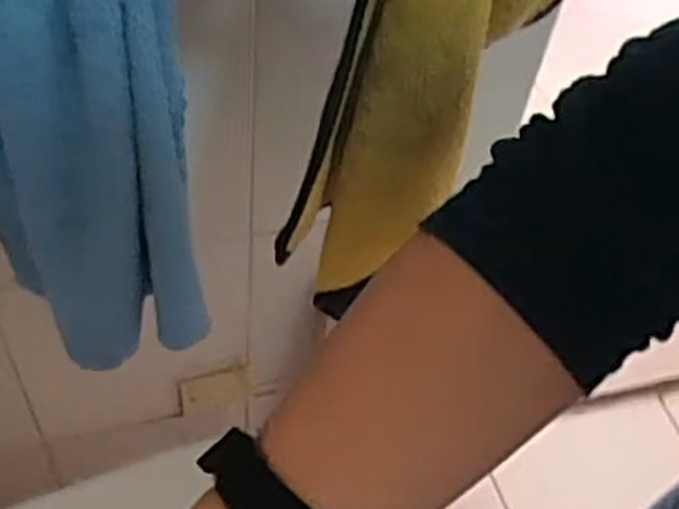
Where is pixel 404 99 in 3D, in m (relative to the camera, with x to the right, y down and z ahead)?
(0.034, -0.084, 0.490)

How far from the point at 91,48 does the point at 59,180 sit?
86mm

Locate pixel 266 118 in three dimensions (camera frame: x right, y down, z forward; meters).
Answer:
(-0.062, -0.115, 0.747)

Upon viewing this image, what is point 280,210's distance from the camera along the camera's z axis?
2.696ft

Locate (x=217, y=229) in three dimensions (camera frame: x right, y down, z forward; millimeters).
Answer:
(-113, -23, 812)

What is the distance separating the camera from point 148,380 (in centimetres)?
102.9

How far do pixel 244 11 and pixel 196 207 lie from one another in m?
0.209

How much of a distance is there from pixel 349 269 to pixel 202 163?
0.227 m

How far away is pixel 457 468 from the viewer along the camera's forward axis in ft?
1.132

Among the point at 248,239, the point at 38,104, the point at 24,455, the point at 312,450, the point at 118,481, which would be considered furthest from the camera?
the point at 24,455

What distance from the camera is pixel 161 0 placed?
16.49 inches

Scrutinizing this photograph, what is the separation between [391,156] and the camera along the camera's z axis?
521 millimetres

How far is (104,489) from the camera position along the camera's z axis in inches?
20.26

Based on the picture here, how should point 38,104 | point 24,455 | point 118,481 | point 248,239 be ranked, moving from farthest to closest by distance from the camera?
point 24,455 > point 248,239 > point 118,481 > point 38,104

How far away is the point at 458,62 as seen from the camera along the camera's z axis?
1.591 feet

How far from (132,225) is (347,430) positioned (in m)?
0.233

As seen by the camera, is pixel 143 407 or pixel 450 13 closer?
pixel 450 13

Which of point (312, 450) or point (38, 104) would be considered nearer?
point (312, 450)

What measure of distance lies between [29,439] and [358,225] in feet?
2.115

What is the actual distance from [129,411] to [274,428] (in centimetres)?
77.5

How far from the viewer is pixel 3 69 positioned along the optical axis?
395mm

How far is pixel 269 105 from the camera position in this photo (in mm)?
737

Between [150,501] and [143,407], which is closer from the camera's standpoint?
[150,501]
